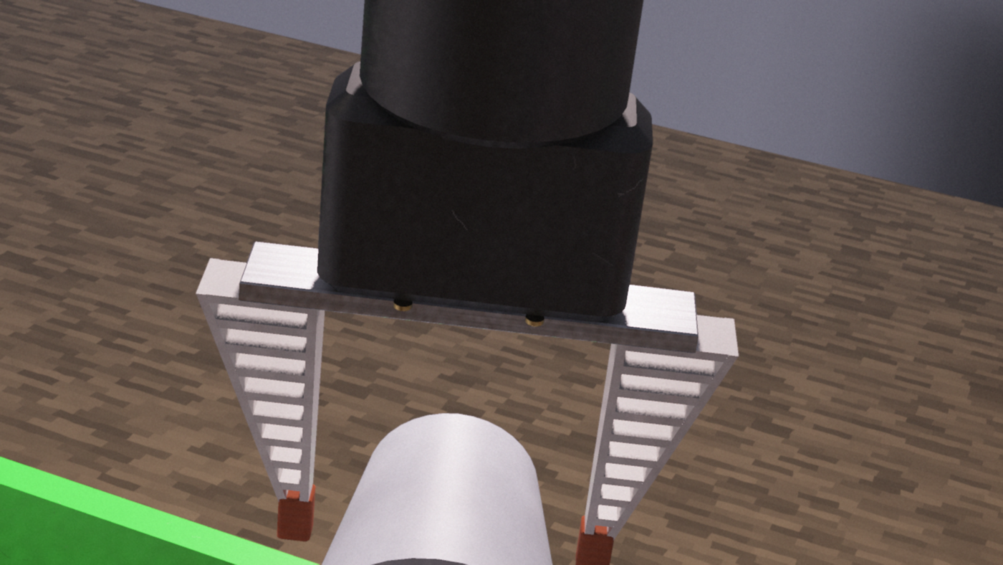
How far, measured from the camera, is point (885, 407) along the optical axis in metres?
3.446

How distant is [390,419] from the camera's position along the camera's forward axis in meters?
3.157

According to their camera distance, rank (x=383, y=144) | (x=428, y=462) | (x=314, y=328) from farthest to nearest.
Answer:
(x=428, y=462) → (x=314, y=328) → (x=383, y=144)

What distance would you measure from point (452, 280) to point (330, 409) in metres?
2.760

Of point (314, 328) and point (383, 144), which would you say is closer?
point (383, 144)

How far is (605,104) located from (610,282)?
0.167 feet

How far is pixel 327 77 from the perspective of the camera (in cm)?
494.6

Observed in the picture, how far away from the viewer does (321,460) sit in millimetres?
2993

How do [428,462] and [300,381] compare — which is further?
[428,462]

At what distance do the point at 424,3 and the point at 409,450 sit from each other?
165mm

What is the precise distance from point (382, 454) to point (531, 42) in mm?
173

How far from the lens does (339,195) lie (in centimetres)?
41.9

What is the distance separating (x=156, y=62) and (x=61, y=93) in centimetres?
40.0

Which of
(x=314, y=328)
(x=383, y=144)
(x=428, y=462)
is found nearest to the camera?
(x=383, y=144)

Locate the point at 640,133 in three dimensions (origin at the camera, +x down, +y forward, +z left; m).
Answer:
(-0.036, 0.412, -0.033)

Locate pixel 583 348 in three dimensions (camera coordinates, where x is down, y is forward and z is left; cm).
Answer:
(13.5, 352.7, -16.9)

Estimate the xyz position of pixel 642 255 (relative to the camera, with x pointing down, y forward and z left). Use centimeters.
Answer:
(-6.3, 401.5, -33.1)

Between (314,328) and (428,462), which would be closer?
(314,328)

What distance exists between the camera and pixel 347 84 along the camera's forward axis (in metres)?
0.415

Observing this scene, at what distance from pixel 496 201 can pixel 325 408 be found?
2.778m

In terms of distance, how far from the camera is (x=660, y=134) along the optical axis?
4839 millimetres

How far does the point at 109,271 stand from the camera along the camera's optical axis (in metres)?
3.586

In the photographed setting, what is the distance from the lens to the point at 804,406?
11.183 ft
